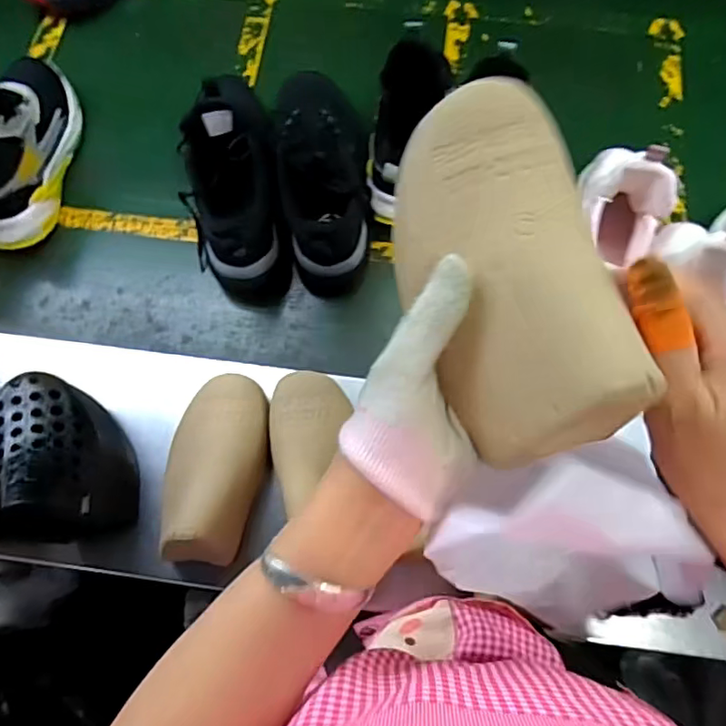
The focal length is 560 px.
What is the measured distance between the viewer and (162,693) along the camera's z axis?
0.275 m

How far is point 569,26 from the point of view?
812 millimetres

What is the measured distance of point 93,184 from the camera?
73.9 centimetres

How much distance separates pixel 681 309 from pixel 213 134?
54.0 centimetres

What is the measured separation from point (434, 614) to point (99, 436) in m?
0.353

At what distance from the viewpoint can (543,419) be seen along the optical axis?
0.785ft

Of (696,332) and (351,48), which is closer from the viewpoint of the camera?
(696,332)

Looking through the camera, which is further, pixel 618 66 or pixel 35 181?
pixel 618 66

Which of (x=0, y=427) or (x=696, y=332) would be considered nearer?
(x=696, y=332)

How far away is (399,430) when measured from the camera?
0.843 feet

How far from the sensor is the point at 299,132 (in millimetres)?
638

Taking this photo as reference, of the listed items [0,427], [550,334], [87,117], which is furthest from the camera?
[87,117]

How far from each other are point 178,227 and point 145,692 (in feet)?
1.877

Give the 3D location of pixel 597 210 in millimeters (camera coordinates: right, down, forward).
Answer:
(250, -162, 598)

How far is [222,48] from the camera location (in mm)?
815

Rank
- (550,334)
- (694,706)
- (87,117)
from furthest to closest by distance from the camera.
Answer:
1. (694,706)
2. (87,117)
3. (550,334)

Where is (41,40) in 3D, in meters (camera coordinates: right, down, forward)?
(-0.465, -0.466, 0.812)

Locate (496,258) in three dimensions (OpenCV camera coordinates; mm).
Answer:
(62, -49, 261)

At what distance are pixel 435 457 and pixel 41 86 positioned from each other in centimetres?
74.8

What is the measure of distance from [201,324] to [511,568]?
469 millimetres

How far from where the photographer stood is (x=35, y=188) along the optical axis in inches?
26.90

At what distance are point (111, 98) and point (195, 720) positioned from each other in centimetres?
78.2

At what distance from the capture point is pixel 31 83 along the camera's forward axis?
2.331 ft
